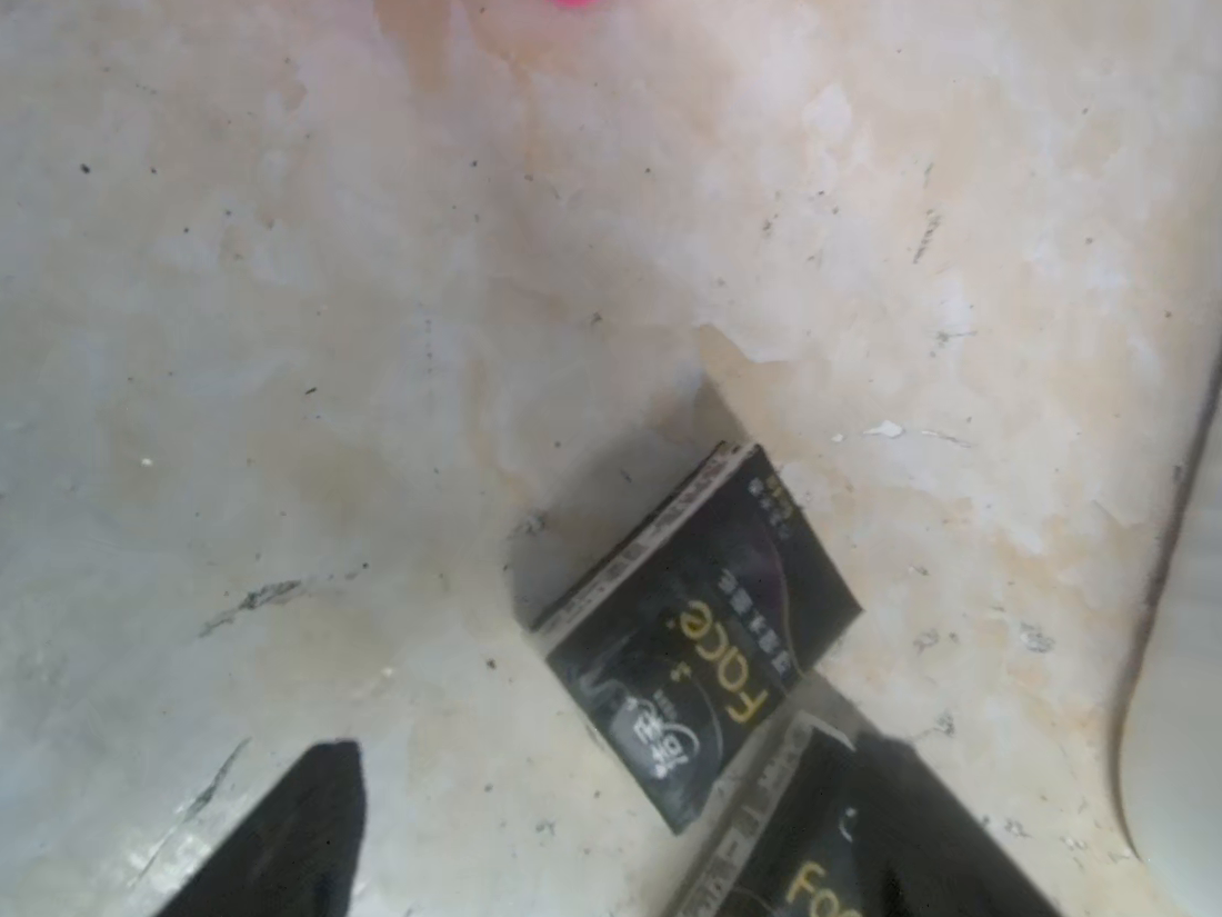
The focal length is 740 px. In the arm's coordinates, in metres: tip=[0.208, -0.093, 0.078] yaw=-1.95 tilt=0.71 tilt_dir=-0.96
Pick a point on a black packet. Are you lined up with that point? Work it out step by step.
Black packet: pixel (689, 631)
Where the gripper would land if lowered vertically: (484, 643)
Error right in the image ≈ 0.036 m
Error up in the image ≈ 0.004 m
Image right, in the arm's axes = (cos(yaw), sin(yaw)) = (cos(-1.95), sin(-1.95)) = (-0.370, -0.929)
Image up, in the arm's axes = (-sin(yaw), cos(yaw)) = (0.929, -0.370)
Move = error right × image right + error up × image up = 0.036 × (-0.370, -0.929) + 0.004 × (0.929, -0.370) = (-0.010, -0.035) m
Target = tip + move = (0.208, -0.093) + (-0.010, -0.035) = (0.198, -0.128) m
Distance to move = √((-0.010)² + (-0.035)²) = 0.036 m
Lined up (within 0.02 m)? 0.036 ≥ 0.02, so no
